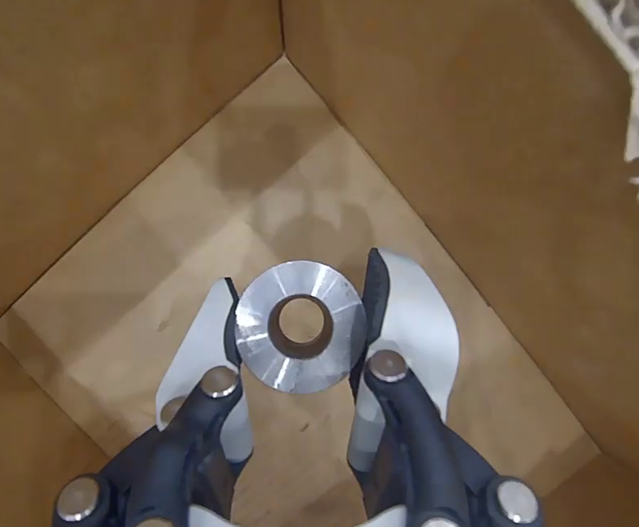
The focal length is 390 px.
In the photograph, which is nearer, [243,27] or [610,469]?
[243,27]

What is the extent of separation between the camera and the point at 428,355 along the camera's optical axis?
9.4 cm

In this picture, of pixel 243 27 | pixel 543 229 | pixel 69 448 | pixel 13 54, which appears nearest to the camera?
pixel 13 54

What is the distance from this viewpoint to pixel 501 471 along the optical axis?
0.736 ft

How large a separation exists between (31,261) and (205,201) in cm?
8.7

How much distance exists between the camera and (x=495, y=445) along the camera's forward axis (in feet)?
0.731

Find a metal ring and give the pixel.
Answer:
(270, 363)

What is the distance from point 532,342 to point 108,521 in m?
0.195

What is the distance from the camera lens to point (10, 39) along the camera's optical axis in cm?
8.5

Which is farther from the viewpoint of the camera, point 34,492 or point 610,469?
point 610,469

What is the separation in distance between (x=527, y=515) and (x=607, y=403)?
0.455 ft

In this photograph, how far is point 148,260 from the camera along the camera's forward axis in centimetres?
20.7

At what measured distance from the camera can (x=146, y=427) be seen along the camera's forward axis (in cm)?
21.4

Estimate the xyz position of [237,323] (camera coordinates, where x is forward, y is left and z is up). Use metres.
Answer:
(0.108, 0.023, -0.018)

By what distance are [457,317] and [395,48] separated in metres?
0.150

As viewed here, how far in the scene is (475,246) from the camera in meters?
0.173

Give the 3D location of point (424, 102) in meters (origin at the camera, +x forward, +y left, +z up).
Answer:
(0.120, -0.032, 0.049)

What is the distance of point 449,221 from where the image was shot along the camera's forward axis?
0.178m
